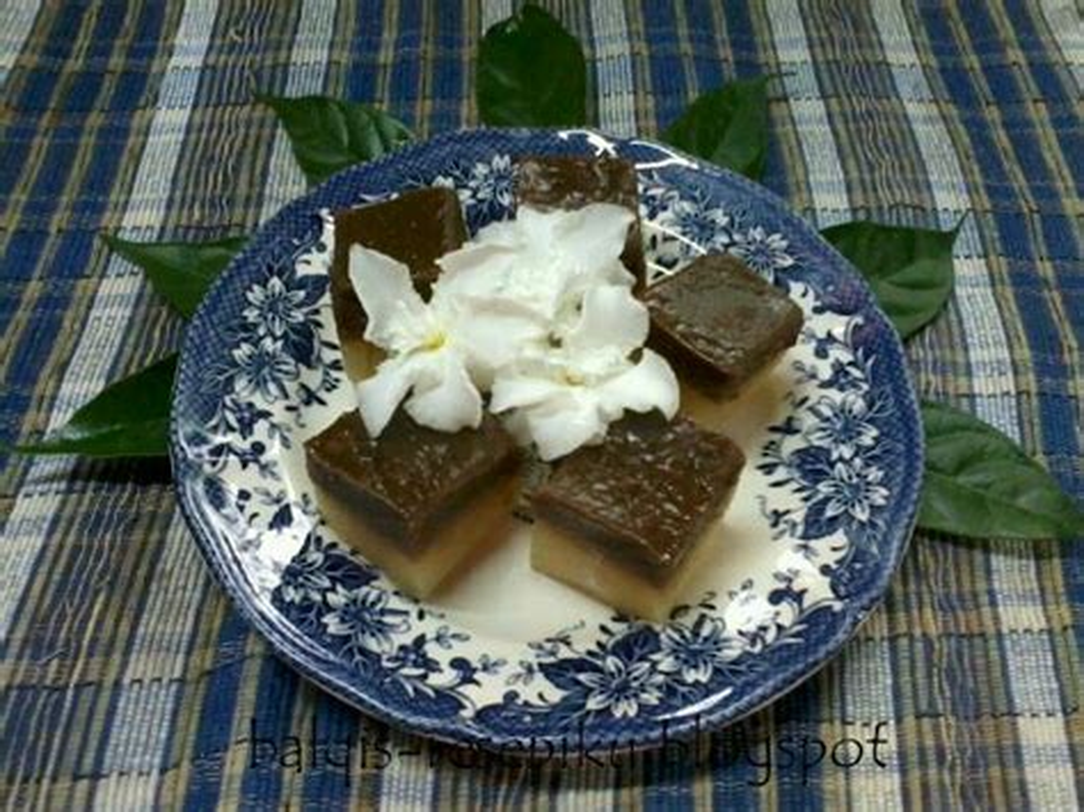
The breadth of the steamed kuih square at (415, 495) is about 1.6 in.
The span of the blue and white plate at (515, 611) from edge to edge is 7.8 in.
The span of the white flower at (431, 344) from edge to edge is 1.9 in.
